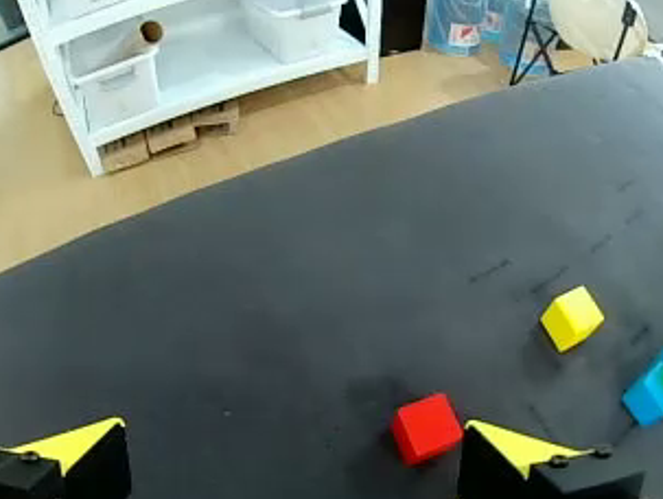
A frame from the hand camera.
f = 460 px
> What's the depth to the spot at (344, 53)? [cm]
164.0 centimetres.
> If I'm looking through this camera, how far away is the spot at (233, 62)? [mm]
1583 millimetres.
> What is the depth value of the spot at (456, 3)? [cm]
176.9 centimetres.
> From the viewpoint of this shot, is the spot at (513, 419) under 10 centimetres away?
No.
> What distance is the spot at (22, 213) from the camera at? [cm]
136.8 centimetres.
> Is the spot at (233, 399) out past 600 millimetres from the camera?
No.
